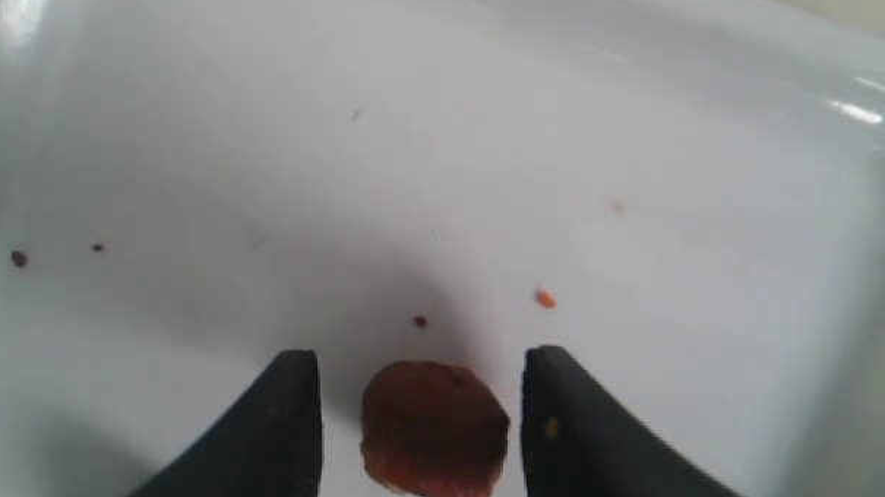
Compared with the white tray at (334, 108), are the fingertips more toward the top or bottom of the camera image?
bottom
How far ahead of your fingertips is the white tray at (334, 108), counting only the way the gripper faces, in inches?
1.4 inches
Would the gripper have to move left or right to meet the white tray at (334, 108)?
left
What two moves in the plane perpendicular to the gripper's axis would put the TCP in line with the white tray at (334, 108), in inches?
0.7 inches left, 1.6 inches up
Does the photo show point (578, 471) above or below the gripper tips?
below
